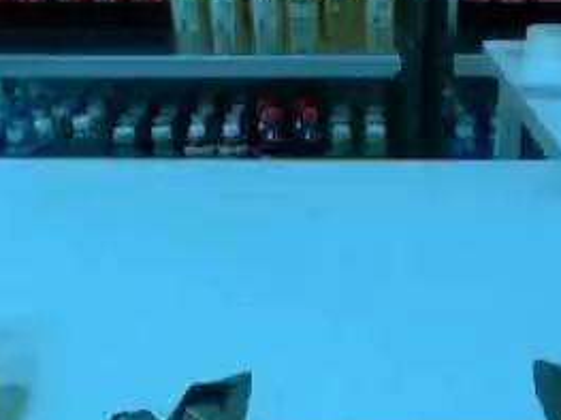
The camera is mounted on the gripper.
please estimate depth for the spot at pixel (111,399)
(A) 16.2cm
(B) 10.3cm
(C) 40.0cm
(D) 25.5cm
(C) 40.0cm
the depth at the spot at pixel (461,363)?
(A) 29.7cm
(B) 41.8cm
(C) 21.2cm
(B) 41.8cm
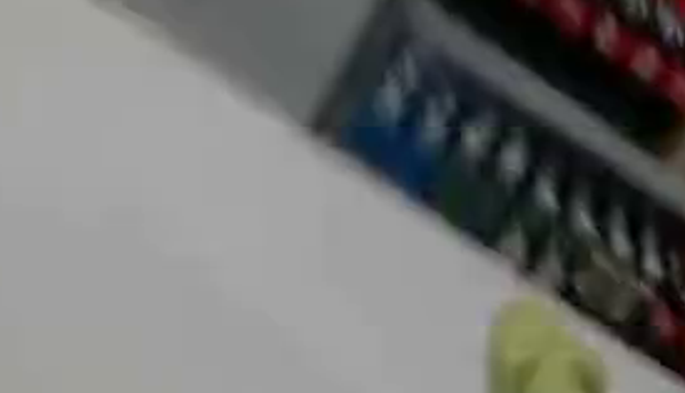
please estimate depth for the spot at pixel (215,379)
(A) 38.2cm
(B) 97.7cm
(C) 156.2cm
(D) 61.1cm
(A) 38.2cm
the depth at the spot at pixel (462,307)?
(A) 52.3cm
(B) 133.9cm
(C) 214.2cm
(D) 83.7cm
(A) 52.3cm
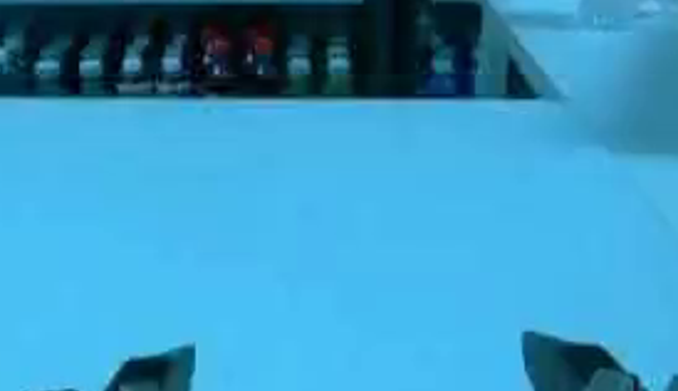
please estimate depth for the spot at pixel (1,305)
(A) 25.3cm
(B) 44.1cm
(B) 44.1cm
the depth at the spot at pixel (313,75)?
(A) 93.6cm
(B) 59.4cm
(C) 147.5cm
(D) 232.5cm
(C) 147.5cm
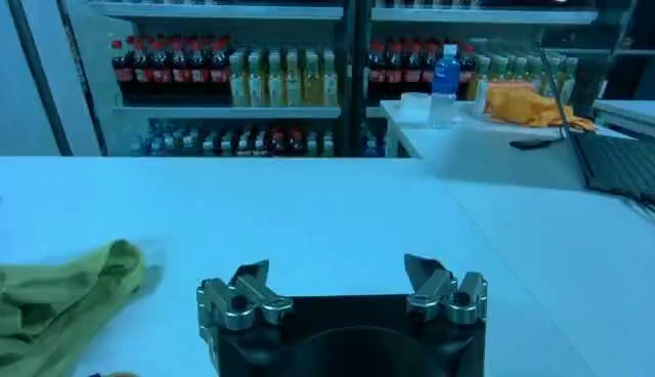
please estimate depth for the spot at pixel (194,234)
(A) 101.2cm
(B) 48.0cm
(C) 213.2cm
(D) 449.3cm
(B) 48.0cm
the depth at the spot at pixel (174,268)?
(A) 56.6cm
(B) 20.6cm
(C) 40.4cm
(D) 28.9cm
(C) 40.4cm
